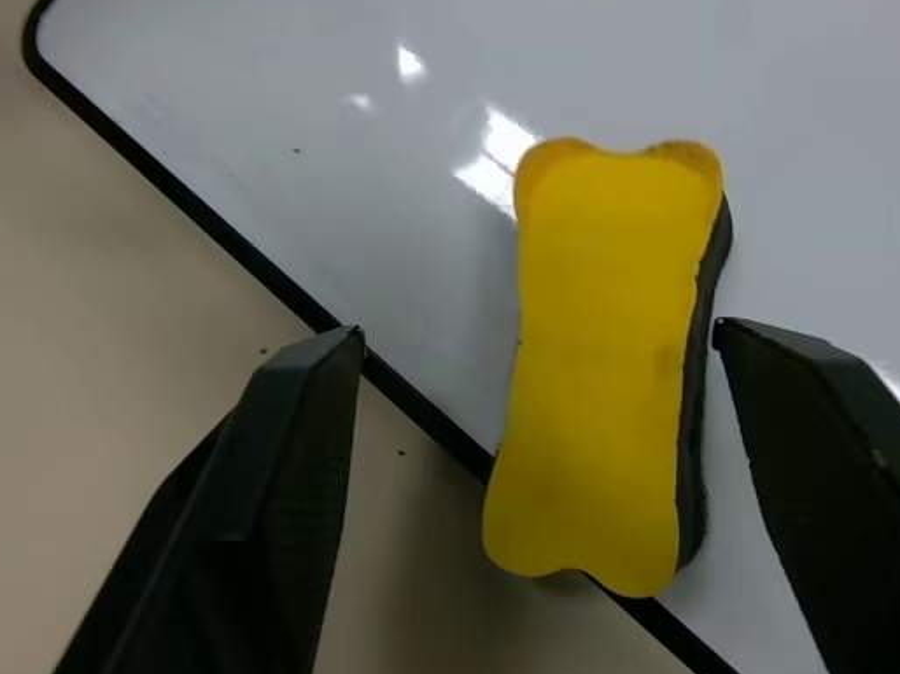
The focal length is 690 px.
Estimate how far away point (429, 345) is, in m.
0.132
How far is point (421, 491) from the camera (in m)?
0.126
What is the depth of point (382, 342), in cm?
13.4
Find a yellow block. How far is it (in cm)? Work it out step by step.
Location: (613, 226)
Opposite edges: (587, 571), (627, 154)
Size in the image = sqrt((627 - 587)^2 + (571 - 154)^2) = 419 px
Actual size ≈ 6.5 cm
Distance = focal length * actual size / size in the image = 690 * 6.5 / 419 = 10.7 cm
